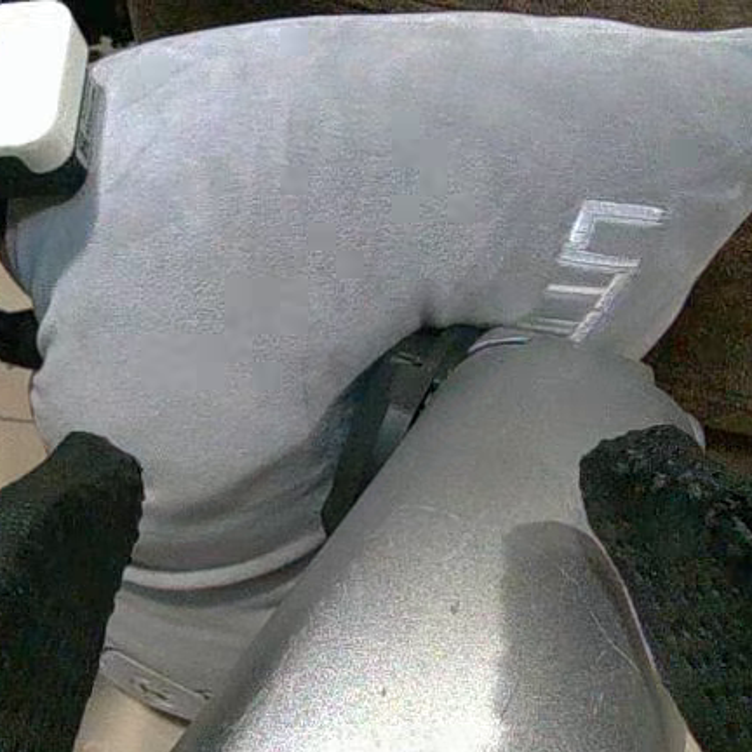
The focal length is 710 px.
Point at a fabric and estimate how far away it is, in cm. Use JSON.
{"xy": [317, 190], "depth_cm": 19.4}
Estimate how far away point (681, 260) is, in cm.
20.8
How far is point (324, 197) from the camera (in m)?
0.194
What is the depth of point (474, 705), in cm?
9.4
